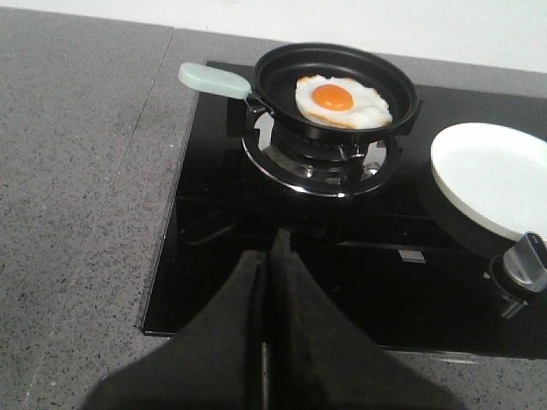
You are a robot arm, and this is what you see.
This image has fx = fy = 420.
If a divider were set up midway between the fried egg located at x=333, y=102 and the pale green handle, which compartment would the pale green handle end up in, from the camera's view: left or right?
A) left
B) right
A) left
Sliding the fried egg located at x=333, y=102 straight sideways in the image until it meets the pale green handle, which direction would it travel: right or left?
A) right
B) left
B) left
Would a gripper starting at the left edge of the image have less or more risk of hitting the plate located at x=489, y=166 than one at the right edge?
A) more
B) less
B) less
